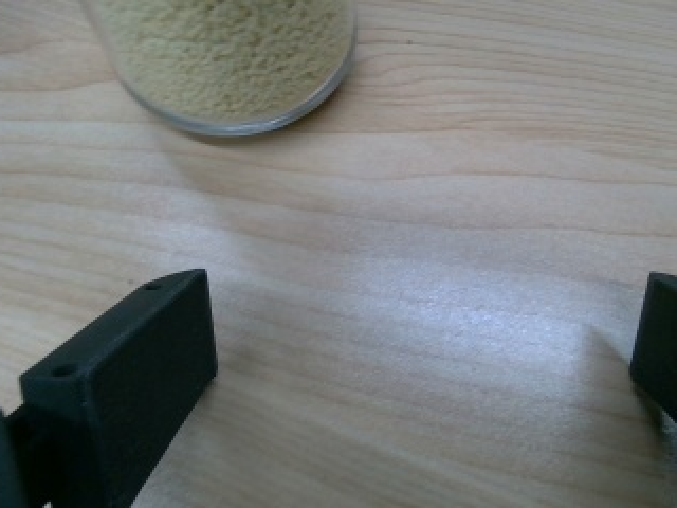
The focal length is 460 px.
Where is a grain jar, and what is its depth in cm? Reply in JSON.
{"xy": [227, 58], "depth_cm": 6.5}
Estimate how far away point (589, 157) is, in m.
0.081
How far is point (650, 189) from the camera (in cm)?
7.8
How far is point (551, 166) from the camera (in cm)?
8.0
